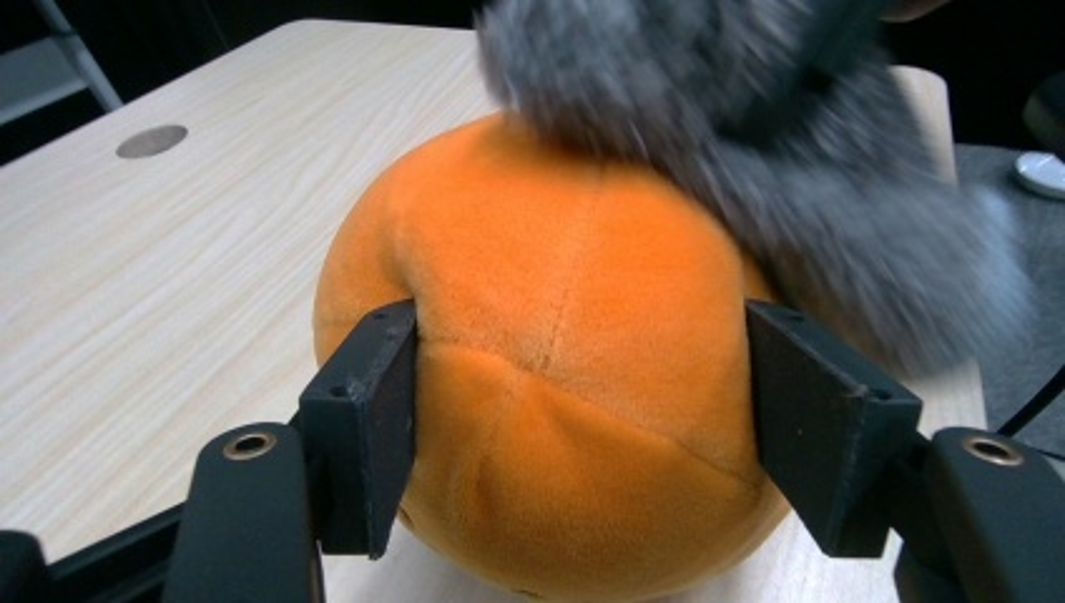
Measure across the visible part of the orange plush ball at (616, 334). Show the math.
Real size ~ 6.6 cm
Edges: (418, 439), (751, 264)
Size in the image = sqrt((751 - 418)**2 + (439 - 264)**2) = 376 px
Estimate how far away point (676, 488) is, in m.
0.080
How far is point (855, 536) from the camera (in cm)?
7.2
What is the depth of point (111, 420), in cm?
22.7
